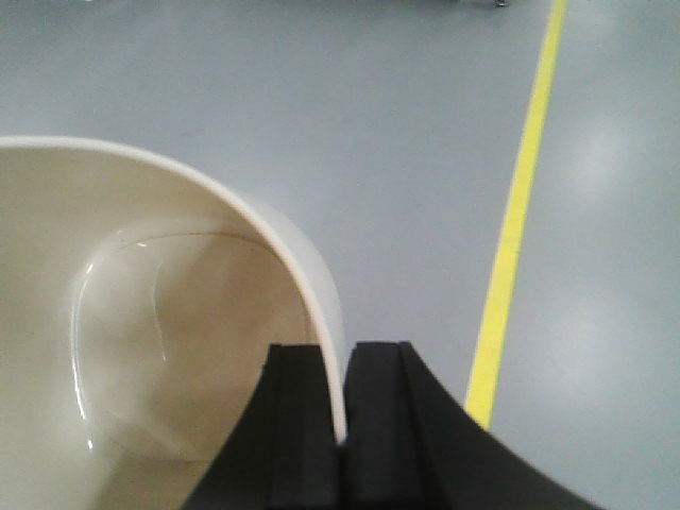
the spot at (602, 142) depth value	167 centimeters
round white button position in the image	not visible
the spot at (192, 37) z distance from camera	228 centimeters
